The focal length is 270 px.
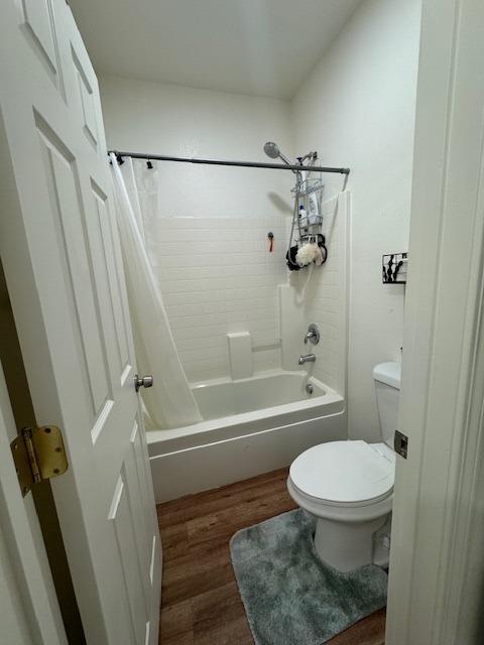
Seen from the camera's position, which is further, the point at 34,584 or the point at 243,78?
the point at 243,78

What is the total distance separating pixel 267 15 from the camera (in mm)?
1416

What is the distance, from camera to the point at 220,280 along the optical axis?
2199 mm

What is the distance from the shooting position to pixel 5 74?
0.34 metres

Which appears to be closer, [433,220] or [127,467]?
[433,220]

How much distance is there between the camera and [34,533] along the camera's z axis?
37cm

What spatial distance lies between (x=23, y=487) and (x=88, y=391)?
0.20 m

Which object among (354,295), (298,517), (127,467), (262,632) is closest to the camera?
(127,467)

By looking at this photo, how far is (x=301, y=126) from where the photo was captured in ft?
6.66

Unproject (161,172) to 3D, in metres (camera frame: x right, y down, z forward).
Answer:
(-0.60, -1.12, 1.98)

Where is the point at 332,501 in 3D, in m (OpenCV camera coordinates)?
(0.35, 0.69, 1.02)

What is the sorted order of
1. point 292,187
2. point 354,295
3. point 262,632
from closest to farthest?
point 262,632, point 354,295, point 292,187

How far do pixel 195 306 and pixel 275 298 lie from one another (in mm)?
711

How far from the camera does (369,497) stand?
1.02m

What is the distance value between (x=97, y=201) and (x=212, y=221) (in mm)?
1464

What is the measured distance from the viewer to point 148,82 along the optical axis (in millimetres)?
1847

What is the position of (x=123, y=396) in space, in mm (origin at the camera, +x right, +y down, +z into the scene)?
(-360, 225, 807)

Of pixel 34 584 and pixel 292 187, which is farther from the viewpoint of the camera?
pixel 292 187

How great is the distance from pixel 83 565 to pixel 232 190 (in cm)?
226

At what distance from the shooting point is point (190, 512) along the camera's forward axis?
1487mm

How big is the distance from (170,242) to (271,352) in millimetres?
1273

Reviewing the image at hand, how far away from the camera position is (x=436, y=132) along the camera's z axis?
1.53 ft

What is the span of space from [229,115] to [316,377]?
2150mm
